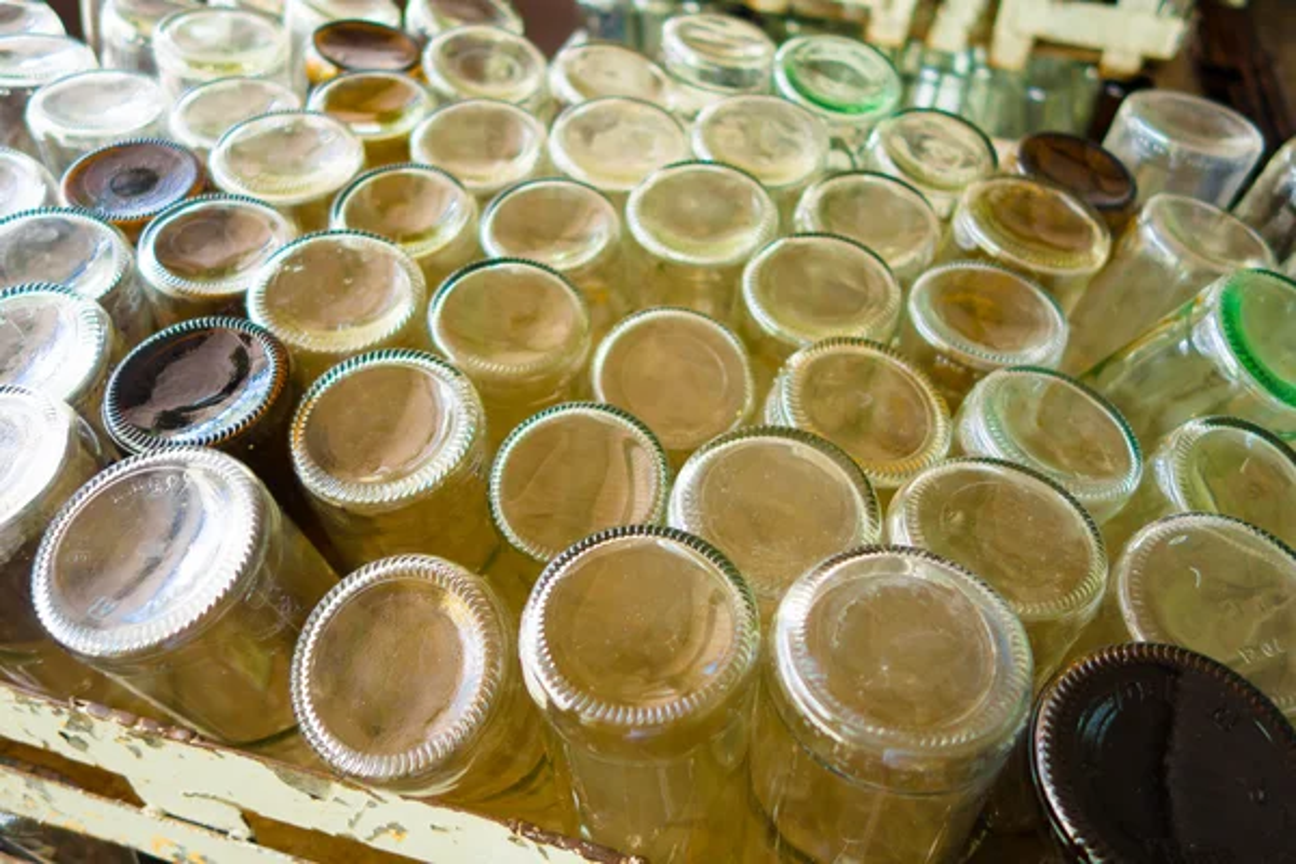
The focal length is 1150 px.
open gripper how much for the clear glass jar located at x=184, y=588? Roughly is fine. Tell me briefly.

The clear glass jar located at x=184, y=588 measures 69 mm across.

